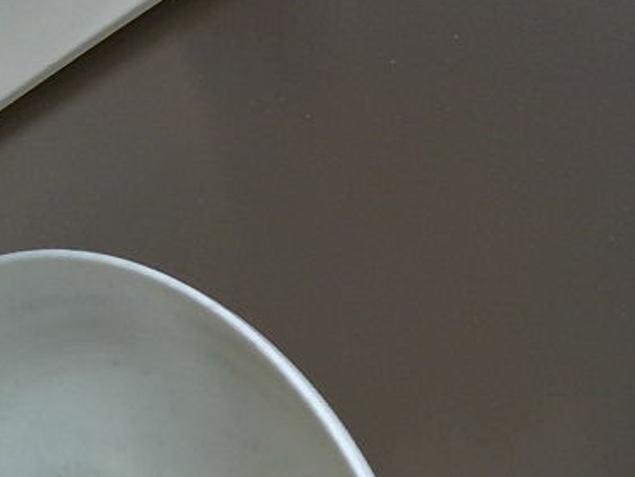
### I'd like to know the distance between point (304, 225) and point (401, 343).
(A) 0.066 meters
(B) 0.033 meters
(A)

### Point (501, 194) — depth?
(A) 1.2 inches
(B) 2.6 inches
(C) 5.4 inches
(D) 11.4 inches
(D)

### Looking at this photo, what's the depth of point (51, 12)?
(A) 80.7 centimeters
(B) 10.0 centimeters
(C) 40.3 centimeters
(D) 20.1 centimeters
(C)

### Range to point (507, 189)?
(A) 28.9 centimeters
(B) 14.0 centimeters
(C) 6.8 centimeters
(A)

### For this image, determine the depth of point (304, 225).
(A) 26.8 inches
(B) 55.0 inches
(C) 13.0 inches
(C)

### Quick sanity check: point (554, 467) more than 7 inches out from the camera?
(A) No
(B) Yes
(B)

